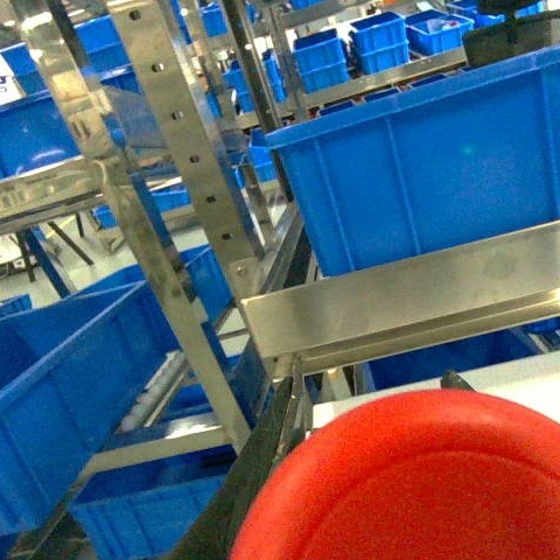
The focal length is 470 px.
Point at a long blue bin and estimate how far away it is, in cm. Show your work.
Location: (404, 175)
Edge pixels: (467, 73), (513, 230)
Size in pixels = sqrt((513 - 467)^2 + (230 - 73)^2) = 164 px
Actual size ≈ 14.7 cm
Distance from the camera = focal length * actual size / size in pixels = 470 * 14.7 / 164 = 42.1 cm
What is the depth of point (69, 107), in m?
0.477
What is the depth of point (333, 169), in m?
0.431
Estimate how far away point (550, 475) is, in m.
0.071
